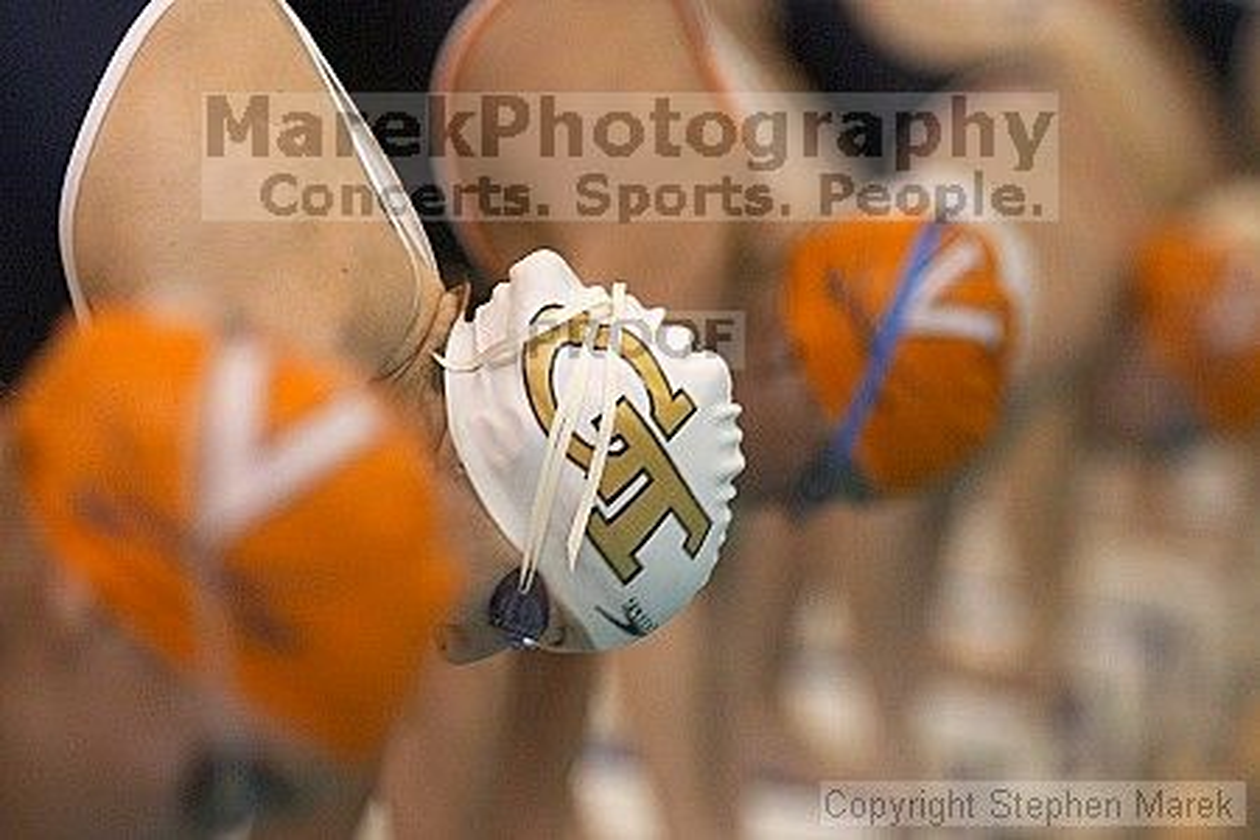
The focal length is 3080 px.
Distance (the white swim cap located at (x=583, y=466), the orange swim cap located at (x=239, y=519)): 0.3 metres.
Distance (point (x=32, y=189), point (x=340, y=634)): 0.3 metres.
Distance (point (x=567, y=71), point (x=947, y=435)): 0.3 metres.
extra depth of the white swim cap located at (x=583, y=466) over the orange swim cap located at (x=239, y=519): 0.3 metres.
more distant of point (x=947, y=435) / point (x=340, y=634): Point (x=947, y=435).
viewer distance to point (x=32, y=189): 1.5 metres.
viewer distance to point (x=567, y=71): 2.0 metres.
